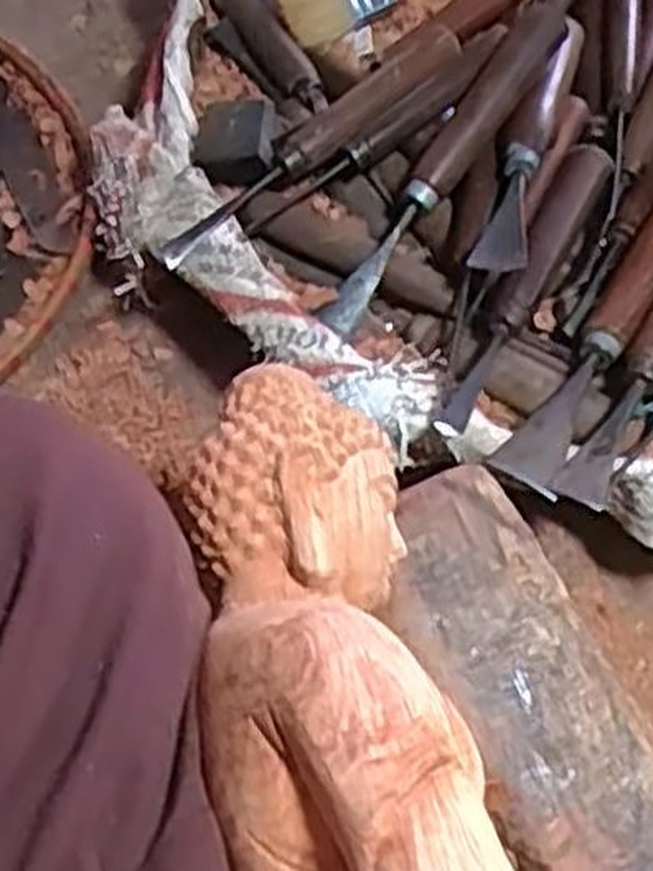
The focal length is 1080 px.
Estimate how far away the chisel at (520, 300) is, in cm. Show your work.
Edge pixels: (599, 146), (440, 434)
Real size: about 15.0 cm
Size in pixels = sqrt((599 - 440)^2 + (434 - 146)^2) = 329 px
Distance from the camera = focal length * real size / size in pixels = 1080 * 15.0 / 329 = 49.2 cm
